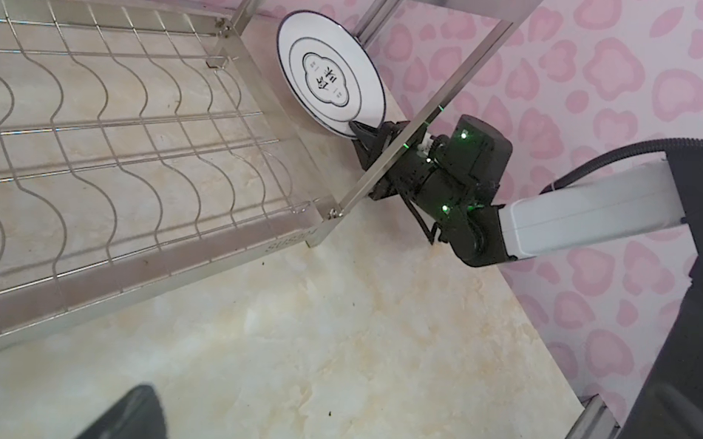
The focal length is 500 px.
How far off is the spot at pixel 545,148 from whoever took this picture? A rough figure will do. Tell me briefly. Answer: Somewhere near 788 mm.
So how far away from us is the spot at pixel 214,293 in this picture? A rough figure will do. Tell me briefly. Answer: Depth: 498 mm.
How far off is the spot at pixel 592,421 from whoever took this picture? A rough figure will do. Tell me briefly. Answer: It's roughly 736 mm from the lens.
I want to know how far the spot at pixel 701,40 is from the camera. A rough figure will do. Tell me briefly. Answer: It's roughly 614 mm from the lens.
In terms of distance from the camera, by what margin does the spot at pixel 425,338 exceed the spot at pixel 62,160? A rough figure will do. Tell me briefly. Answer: The spot at pixel 425,338 is 153 mm farther back.
